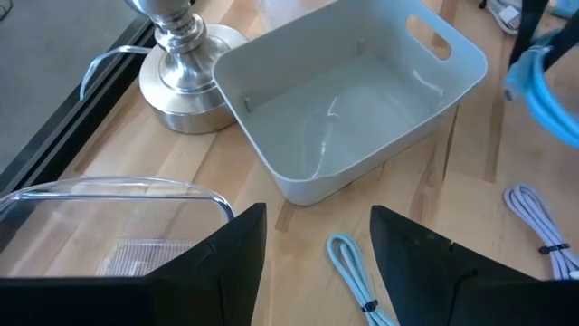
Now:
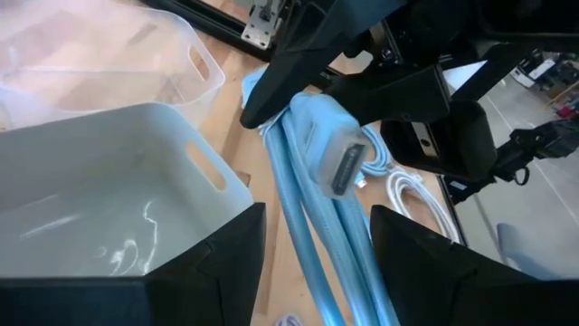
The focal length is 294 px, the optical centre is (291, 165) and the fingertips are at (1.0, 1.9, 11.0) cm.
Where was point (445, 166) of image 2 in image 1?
out of view
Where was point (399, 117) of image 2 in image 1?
out of view
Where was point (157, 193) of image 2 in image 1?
[378, 74]
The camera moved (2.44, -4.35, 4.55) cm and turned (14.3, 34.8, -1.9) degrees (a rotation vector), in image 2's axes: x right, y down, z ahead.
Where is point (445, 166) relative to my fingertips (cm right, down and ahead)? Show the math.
Same point in image 1: out of view, so can't triangulate
Depth by eye ≈ 17.2 cm
Right of the camera = (x - centre x) · depth / focal length = (445 - 291) · 17.2 / 294 = 9.0 cm
Down from the camera = (y - centre y) · depth / focal length = (166 - 165) · 17.2 / 294 = 0.1 cm
Offset = (right, down, depth) - fingertips = (9.0, 0.1, 17.2) - (1.0, 1.9, 11.0) = (8.0, -1.8, 6.2) cm
Between the fingers? no
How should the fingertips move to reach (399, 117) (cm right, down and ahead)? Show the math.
Same point in image 1: out of view, so can't triangulate
Depth by eye ≈ 13.9 cm
Right of the camera = (x - centre x) · depth / focal length = (399 - 291) · 13.9 / 294 = 5.1 cm
Down from the camera = (y - centre y) · depth / focal length = (117 - 165) · 13.9 / 294 = -2.3 cm
Offset = (right, down, depth) - fingertips = (5.1, -2.3, 13.9) - (1.0, 1.9, 11.0) = (4.1, -4.2, 2.9) cm
Between the fingers? no
